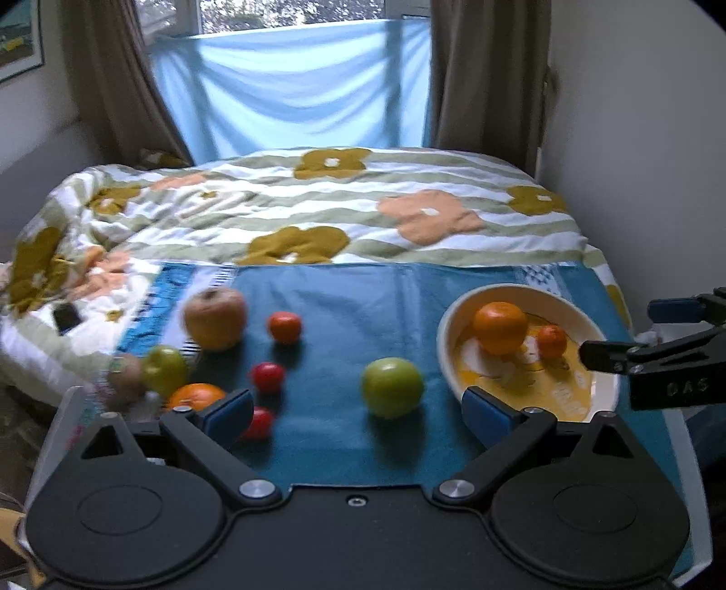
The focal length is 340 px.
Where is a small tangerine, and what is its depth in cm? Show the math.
Position in the image: (284, 326)
Edges: (267, 329), (302, 329)
Span in pixels = 302 − 267 = 35 px
Actual span ≈ 3.7 cm
Depth = focal length × actual span ÷ span in pixels = 340 × 3.7 ÷ 35 = 35.9 cm
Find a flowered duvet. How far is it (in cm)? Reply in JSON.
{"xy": [317, 204], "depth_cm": 93.6}
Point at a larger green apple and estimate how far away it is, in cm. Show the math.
Position in the image: (393, 386)
Edges: (361, 395), (422, 379)
Span in pixels = √((422 − 361)² + (395 − 379)²) = 63 px
Actual span ≈ 5.3 cm
Depth = focal length × actual span ÷ span in pixels = 340 × 5.3 ÷ 63 = 28.6 cm
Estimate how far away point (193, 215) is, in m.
0.94
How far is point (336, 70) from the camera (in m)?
1.23
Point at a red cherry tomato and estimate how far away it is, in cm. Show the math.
Position in the image: (267, 376)
Edges: (266, 394), (268, 362)
Span in pixels = √((268 − 266)² + (394 − 362)²) = 32 px
Actual span ≈ 3.0 cm
Depth = focal length × actual span ÷ span in pixels = 340 × 3.0 ÷ 32 = 31.9 cm
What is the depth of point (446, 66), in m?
1.11
